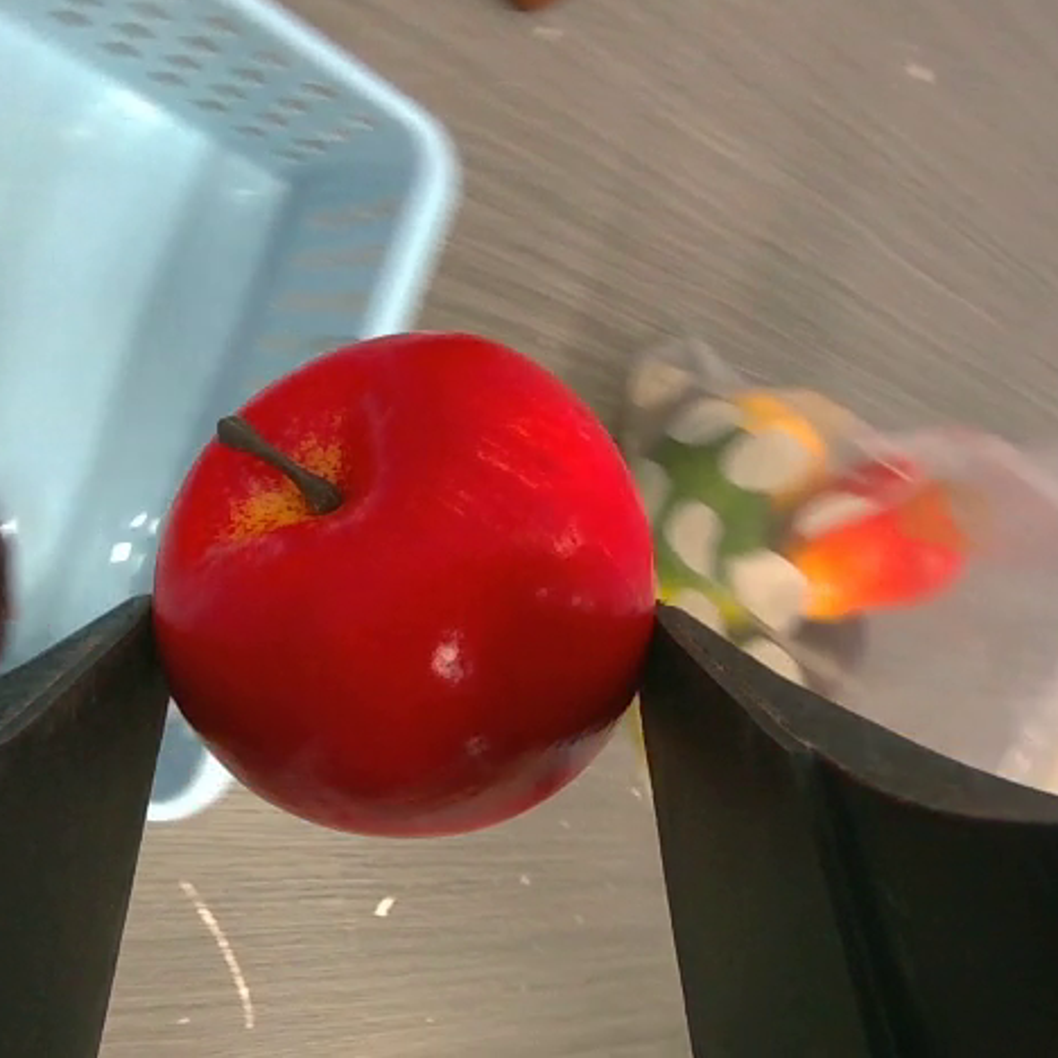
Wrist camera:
- Give your best guess for how wide the glossy red toy apple near (405, 586) is. Roughly is fine.
- 7 cm.
- What distance separates the glossy red toy apple near (405, 586) from the camera? Roughly is fine.
- 11 cm.
